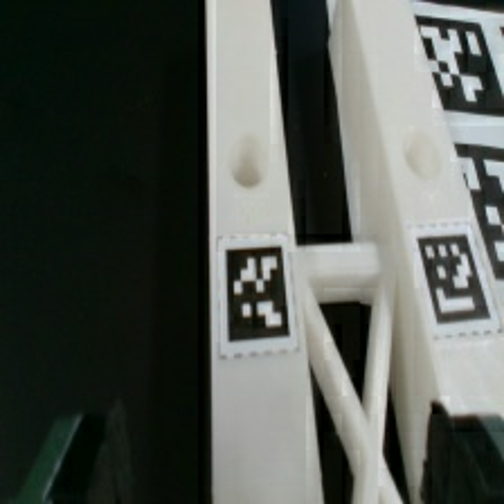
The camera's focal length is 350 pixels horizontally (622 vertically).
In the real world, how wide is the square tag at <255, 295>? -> Best guess: 2.3 centimeters.
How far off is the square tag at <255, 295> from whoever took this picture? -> Somewhere near 11.2 centimeters.
